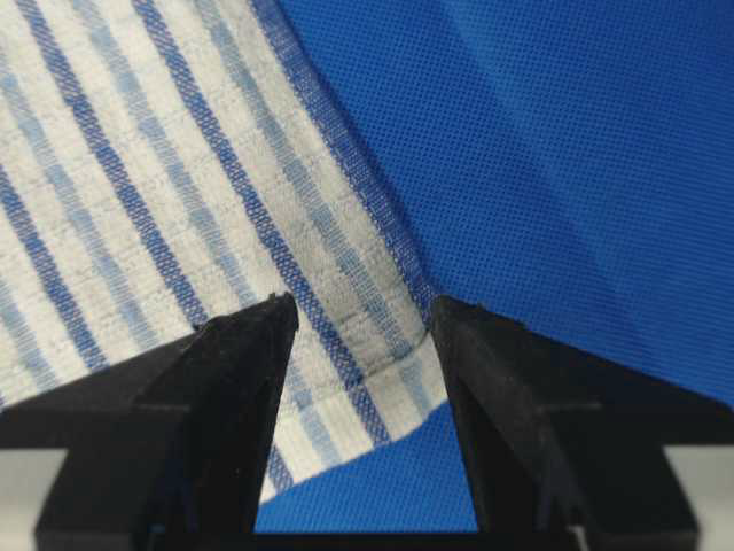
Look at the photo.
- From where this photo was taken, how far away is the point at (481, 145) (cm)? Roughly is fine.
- About 18 centimetres.
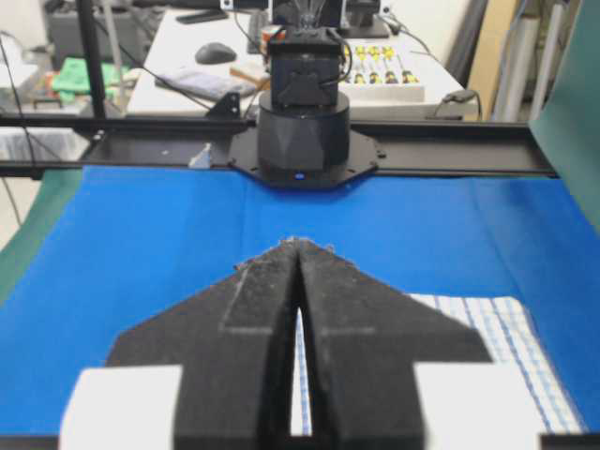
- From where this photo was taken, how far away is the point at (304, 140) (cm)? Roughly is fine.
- About 75 centimetres.
